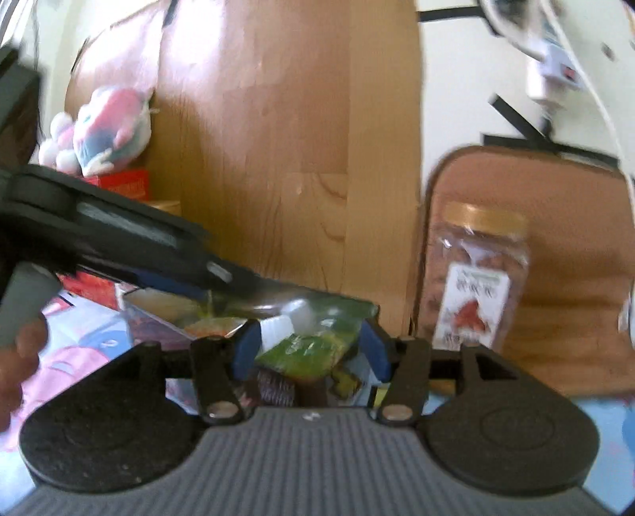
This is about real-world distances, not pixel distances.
The segment joining the point at 555,234 and the point at 238,413 has a length of 38.2 cm.
From where the picture was taken, the point at 555,234 is about 26.6 cm away.
Taking depth into account, the point at 130,248 and the point at 506,94 are 39.5 cm apart.
